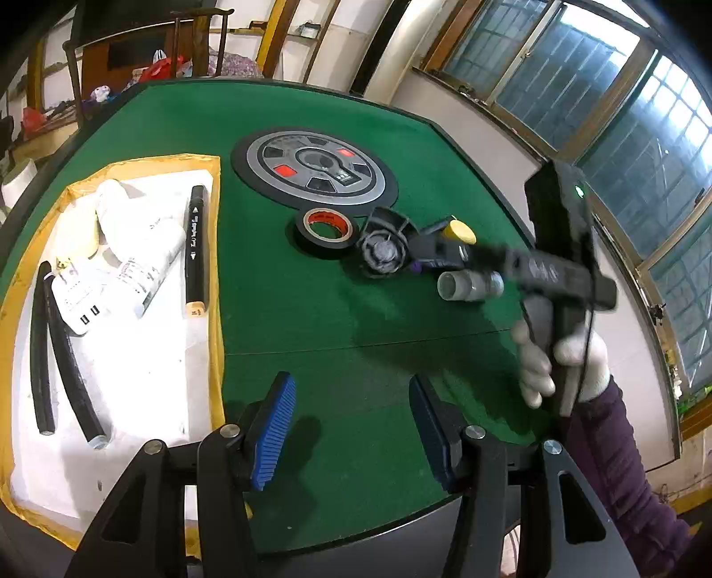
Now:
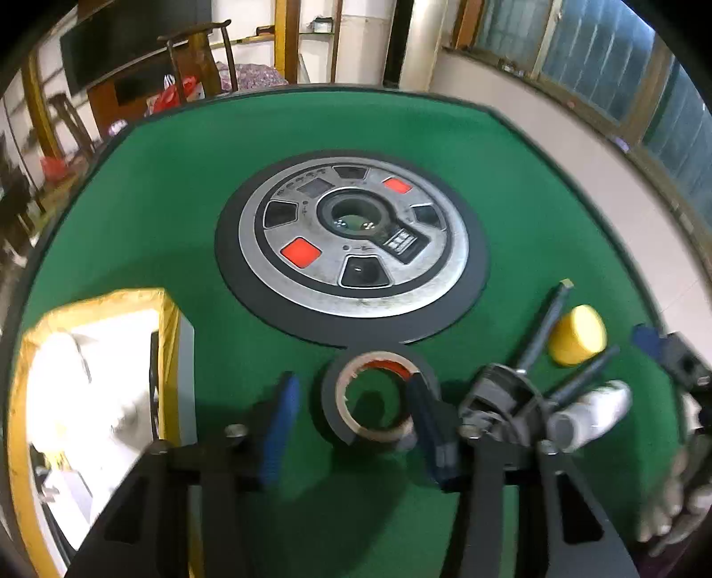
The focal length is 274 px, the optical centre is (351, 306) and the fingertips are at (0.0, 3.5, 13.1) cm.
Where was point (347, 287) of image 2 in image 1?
[310, 189]
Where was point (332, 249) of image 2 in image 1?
[303, 172]
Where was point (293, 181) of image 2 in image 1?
[281, 139]
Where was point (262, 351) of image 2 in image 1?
[260, 206]
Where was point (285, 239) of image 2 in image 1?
[276, 164]
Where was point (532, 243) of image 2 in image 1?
[431, 195]
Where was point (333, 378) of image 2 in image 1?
[302, 215]
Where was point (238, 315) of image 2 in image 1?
[245, 189]
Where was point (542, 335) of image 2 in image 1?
[429, 229]
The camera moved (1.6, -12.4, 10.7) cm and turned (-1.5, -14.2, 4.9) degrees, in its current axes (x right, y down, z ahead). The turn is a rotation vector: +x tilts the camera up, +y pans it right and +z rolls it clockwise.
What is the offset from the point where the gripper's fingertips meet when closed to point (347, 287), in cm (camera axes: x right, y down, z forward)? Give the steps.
Match in image 1: (310, 189)
Lens distortion: too large to triangulate
Depth ≈ 17.5 cm
Right of the camera = (x - centre x) × depth / focal length = (347 - 351) × 17.5 / 274 = -0.3 cm
Down from the camera = (y - centre y) × depth / focal length = (287 - 306) × 17.5 / 274 = -1.2 cm
Offset = (right, down, depth) - fingertips = (-0.3, -1.2, 17.5) - (0.0, 3.5, 13.1) = (-0.3, -4.7, 4.4) cm
Between the fingers? no
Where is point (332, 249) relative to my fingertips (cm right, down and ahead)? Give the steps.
Match in image 1: (303, 172)
Lens distortion: too large to triangulate
Depth ≈ 19.0 cm
Right of the camera = (x - centre x) × depth / focal length = (332 - 351) × 19.0 / 274 = -1.3 cm
Down from the camera = (y - centre y) × depth / focal length = (249 - 306) × 19.0 / 274 = -4.0 cm
Offset = (right, down, depth) - fingertips = (-1.3, -4.0, 19.0) - (0.0, 3.5, 13.1) = (-1.3, -7.5, 5.9) cm
Between the fingers? no
